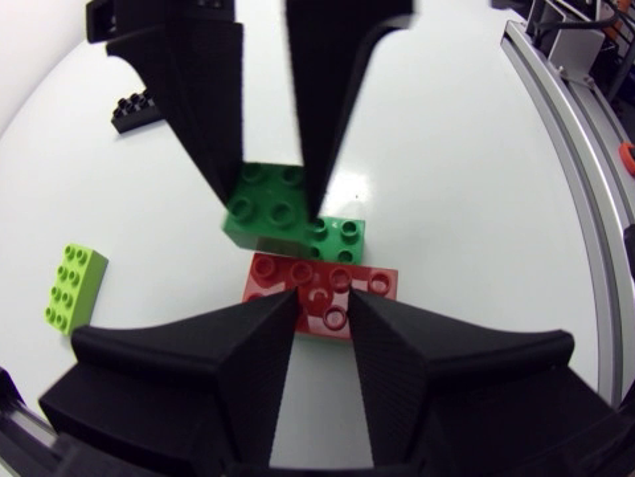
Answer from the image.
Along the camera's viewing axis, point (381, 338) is 69mm out.
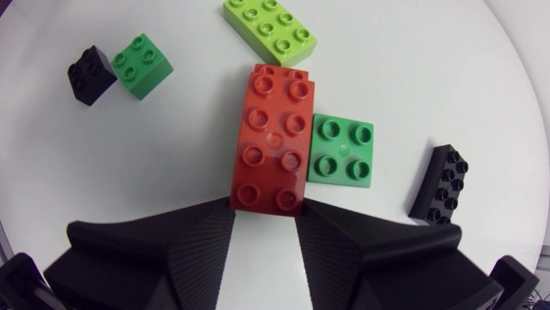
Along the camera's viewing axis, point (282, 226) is 132mm out.
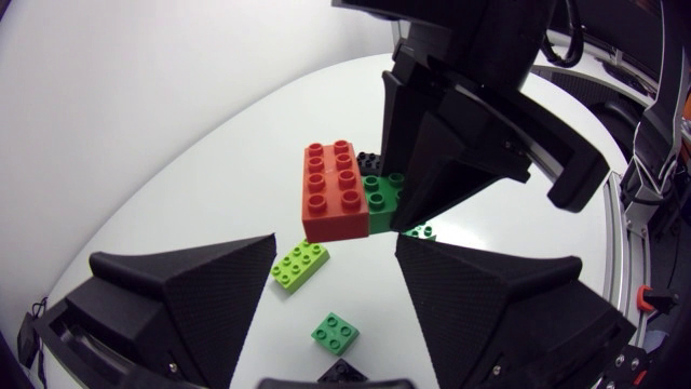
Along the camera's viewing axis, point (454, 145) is 76mm out.
